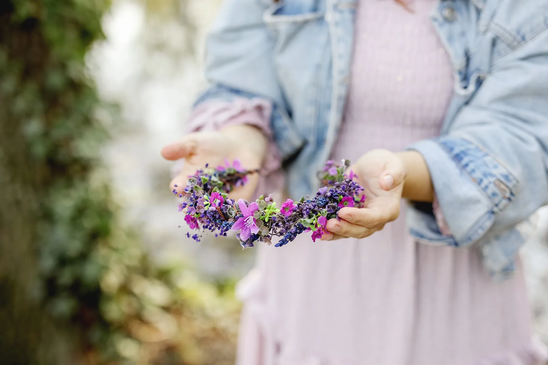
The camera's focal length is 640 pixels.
### Would a 10 in slot accommodate the rolled-up denim cuff at (462,190) widthwise?
yes

